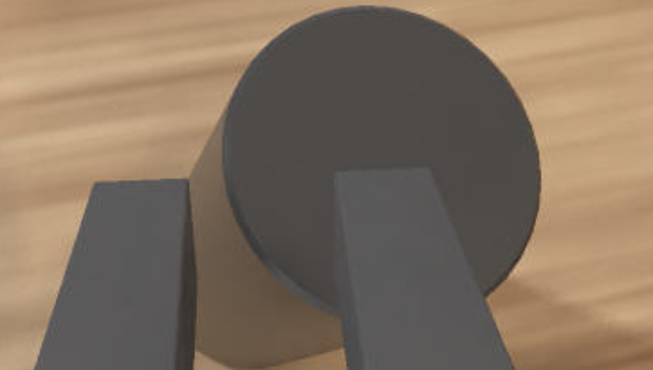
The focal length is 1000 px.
the surface at <390, 38> z-depth: 109 mm.
distance from camera to the cylinder seen at <325, 125>: 105 mm.
the surface at <650, 31> camera range: 214 mm.
